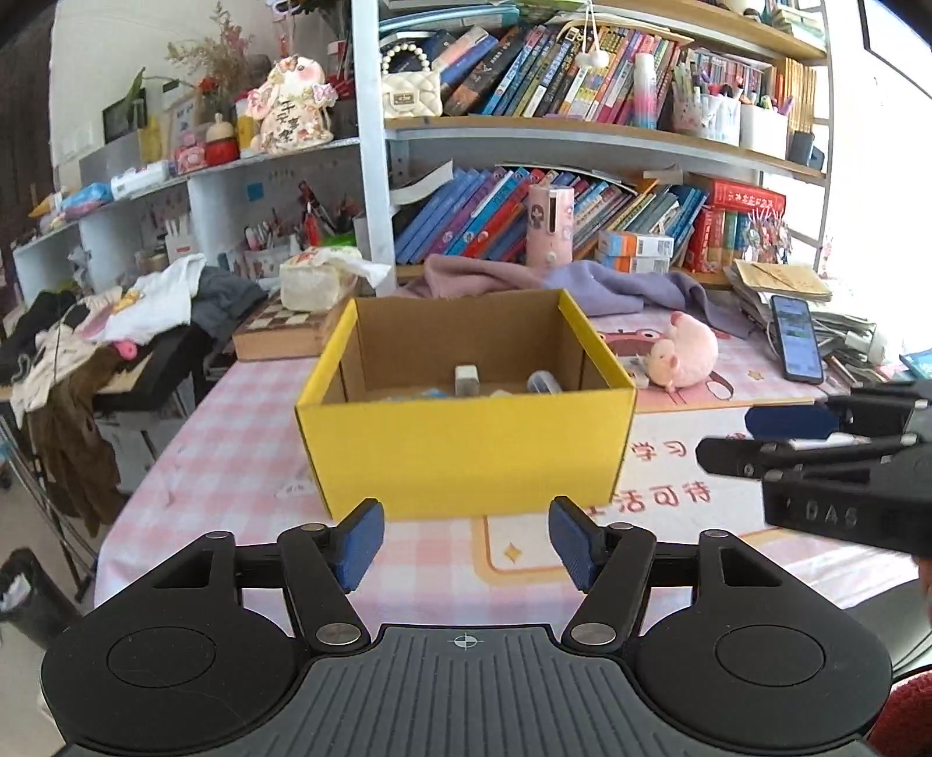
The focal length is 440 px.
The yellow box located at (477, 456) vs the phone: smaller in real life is the phone.
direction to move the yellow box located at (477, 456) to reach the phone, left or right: right
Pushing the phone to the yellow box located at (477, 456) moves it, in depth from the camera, closer
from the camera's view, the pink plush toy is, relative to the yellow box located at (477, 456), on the right.
